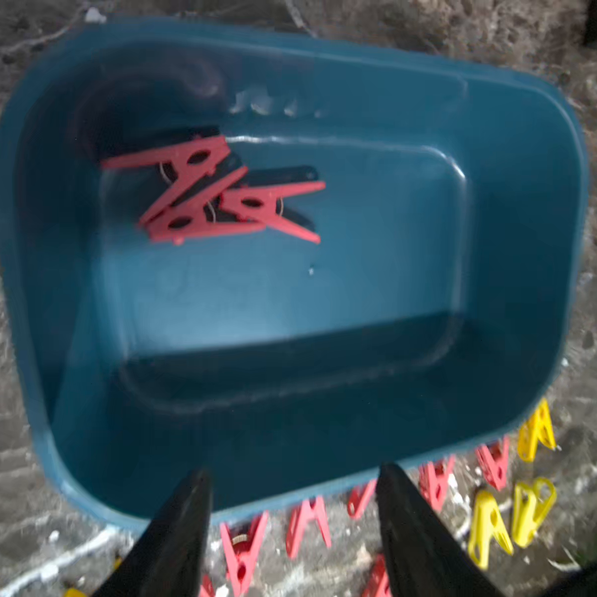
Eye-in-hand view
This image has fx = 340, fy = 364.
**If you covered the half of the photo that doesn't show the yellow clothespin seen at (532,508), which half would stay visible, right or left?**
right

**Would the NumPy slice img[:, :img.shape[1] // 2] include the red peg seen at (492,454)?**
no

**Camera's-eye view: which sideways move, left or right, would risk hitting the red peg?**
right

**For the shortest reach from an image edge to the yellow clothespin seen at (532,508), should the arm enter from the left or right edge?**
right

